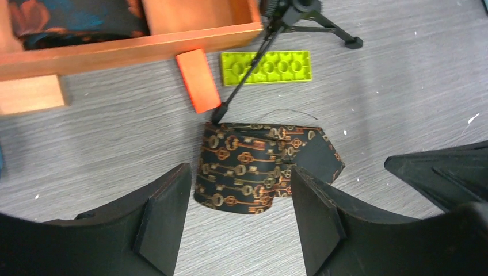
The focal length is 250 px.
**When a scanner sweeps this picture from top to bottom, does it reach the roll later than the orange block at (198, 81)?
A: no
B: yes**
B

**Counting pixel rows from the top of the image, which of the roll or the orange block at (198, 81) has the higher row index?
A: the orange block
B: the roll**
B

